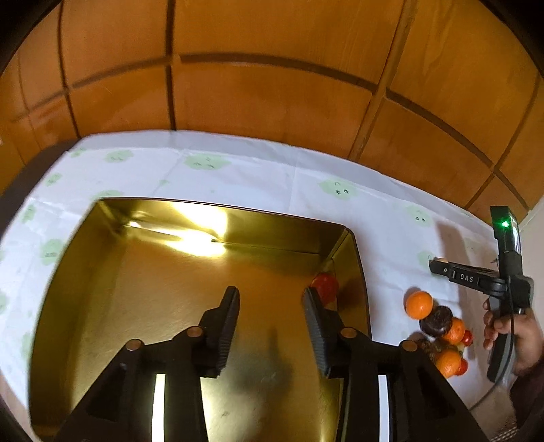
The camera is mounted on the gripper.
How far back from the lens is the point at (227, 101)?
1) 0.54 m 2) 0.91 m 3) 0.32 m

3

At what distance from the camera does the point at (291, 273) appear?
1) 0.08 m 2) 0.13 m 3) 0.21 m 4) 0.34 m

3

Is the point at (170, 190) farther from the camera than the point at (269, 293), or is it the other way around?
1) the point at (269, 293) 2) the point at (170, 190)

2

